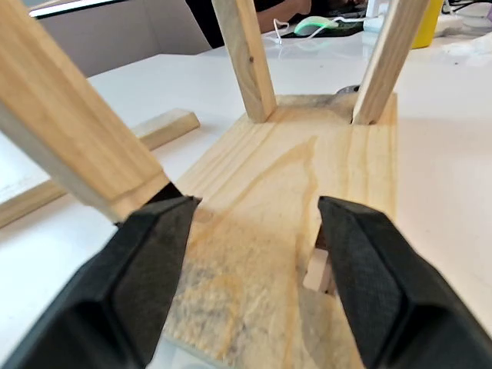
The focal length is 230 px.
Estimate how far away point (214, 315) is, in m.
0.098
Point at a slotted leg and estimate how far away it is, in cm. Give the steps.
Location: (388, 59)
Opposite edges: (373, 54), (402, 66)
Size in pixels = √((402 − 373)² + (66 − 54)²) = 31 px
Real size ≈ 2.3 cm
Depth = focal length × real size / size in pixels = 230 × 2.3 / 31 = 17.1 cm
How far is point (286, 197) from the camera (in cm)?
14.7
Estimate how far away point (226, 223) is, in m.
0.138
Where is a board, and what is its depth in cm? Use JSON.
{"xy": [243, 309], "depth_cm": 9.8}
